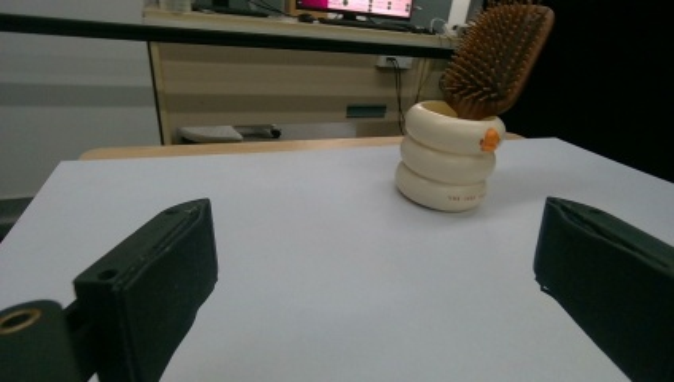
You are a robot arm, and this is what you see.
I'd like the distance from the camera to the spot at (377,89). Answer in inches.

65 in

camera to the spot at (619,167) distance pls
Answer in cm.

56 cm

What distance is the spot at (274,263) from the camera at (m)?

0.27 m

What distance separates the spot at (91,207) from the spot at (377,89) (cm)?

149 cm

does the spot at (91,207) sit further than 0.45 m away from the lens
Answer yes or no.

no

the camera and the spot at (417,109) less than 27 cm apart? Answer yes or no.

no

